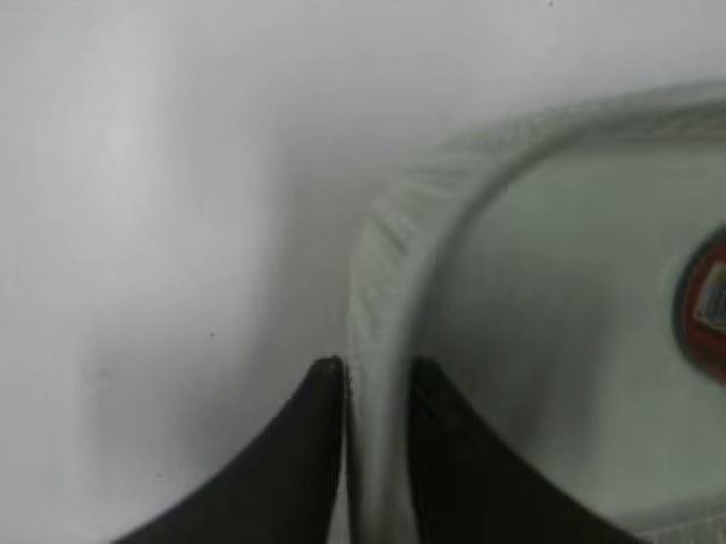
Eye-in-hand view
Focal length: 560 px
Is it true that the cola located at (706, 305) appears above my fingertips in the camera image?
yes
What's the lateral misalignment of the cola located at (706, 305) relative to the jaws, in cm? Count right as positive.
+10
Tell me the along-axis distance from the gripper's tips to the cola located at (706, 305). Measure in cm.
6
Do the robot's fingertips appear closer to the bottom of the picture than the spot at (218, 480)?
no
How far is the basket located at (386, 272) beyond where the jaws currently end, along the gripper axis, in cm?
4
